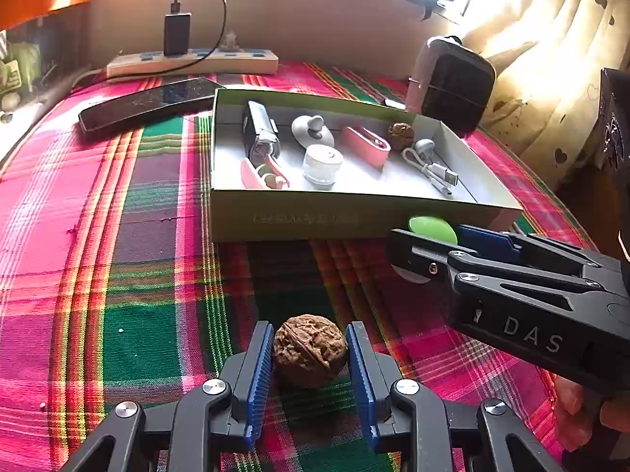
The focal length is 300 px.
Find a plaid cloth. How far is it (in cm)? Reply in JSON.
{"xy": [91, 292], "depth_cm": 11.8}
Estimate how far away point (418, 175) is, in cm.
25.0
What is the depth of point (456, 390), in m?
0.127
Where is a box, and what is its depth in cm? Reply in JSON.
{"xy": [368, 201], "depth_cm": 15.1}
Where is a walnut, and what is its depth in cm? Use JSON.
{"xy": [309, 352], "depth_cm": 10.2}
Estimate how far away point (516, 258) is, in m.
0.138
